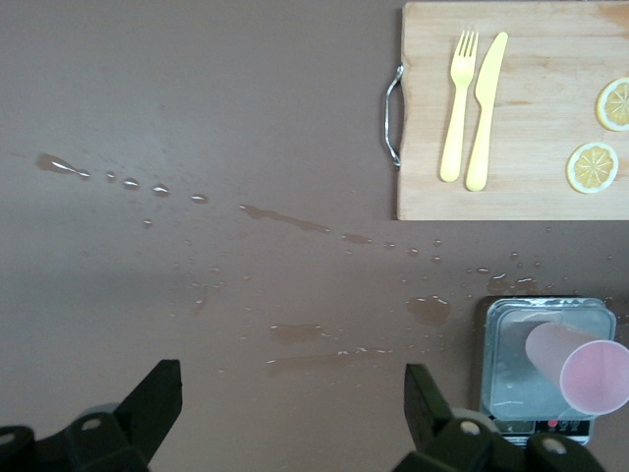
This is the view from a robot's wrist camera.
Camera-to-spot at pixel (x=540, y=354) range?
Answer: 41.4 cm
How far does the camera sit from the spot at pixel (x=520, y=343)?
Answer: 44.9 cm
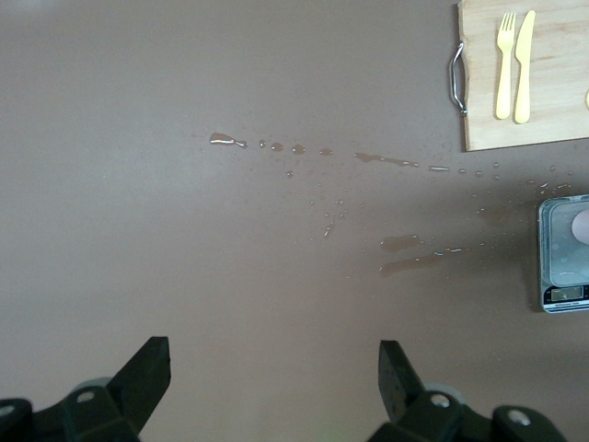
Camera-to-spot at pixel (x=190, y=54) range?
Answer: 58.5 cm
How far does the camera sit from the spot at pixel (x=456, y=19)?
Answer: 57.6 cm
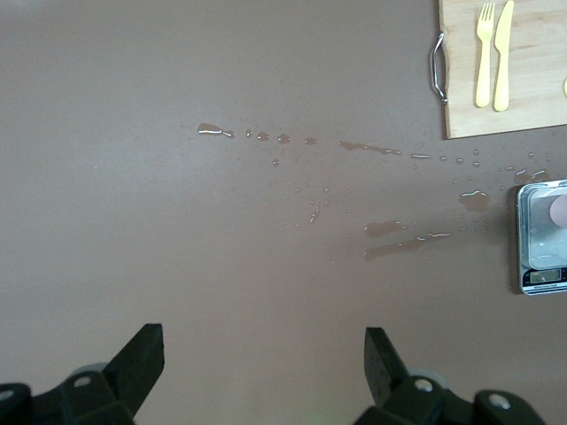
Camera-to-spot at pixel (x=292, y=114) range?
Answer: 59.4 cm
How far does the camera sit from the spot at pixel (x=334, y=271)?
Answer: 63.6 cm
